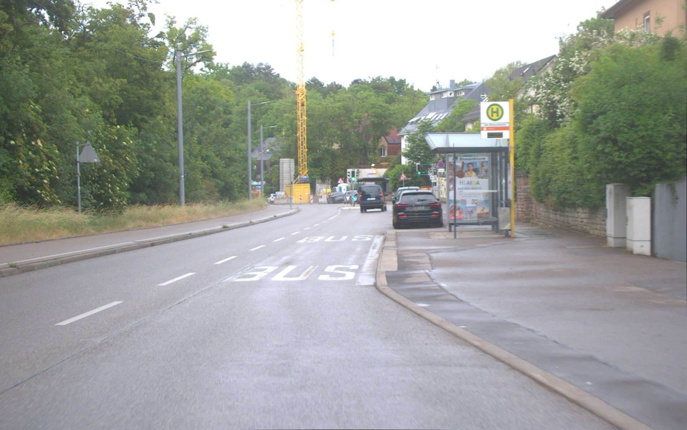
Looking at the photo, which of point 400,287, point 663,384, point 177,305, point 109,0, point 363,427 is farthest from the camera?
point 109,0

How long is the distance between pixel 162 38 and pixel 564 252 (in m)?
59.0

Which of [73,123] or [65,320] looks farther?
[73,123]

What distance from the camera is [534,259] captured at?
2114 cm

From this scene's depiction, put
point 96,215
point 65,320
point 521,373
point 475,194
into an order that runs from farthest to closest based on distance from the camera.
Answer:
point 96,215 > point 475,194 > point 65,320 > point 521,373

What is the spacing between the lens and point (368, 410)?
8.47m

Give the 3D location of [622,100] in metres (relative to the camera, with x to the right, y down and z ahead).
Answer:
(5.39, -2.09, 23.51)

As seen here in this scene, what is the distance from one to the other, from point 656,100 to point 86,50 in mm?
45515

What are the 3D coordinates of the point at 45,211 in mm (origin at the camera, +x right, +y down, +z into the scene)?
(-8745, 28, 36243)

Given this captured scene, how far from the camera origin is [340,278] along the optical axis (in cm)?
1990

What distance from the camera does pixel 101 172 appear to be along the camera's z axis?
4956cm

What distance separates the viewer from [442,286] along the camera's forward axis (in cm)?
1760

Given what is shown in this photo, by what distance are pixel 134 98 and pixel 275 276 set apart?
4575 cm

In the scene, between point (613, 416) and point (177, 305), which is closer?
point (613, 416)

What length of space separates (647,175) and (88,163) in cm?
2378

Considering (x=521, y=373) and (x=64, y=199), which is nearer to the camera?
(x=521, y=373)

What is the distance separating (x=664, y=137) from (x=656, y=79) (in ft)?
3.74

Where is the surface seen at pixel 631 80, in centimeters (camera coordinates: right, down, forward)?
(564, -251, 2386)

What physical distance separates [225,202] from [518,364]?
64.2 metres

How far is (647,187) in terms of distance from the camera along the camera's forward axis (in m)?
23.5

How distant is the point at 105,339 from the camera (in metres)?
12.2

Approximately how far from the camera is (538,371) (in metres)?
9.90

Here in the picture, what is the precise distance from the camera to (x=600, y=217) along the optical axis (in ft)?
101
